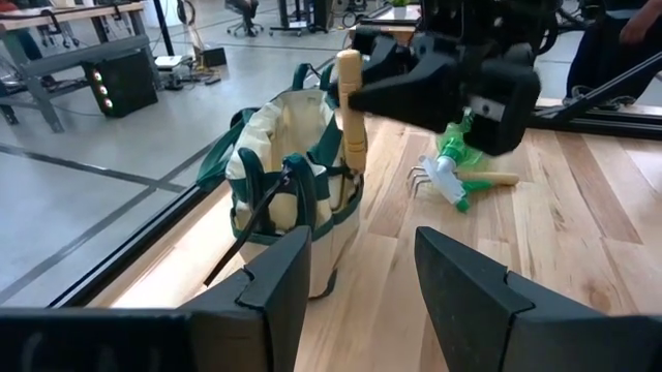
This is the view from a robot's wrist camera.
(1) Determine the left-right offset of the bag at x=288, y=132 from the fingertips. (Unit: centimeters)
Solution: 6.7cm to the left.
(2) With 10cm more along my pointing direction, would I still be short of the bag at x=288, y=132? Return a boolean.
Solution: True
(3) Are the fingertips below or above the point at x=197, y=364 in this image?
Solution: Above.
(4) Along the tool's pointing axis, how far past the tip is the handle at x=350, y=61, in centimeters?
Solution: 14.7cm.
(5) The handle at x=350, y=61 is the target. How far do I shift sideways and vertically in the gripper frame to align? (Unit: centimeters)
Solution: 0.1cm to the right; 5.9cm up.
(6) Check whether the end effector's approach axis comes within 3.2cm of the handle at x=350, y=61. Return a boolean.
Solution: False
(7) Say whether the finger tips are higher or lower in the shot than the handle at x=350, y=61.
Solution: Lower.
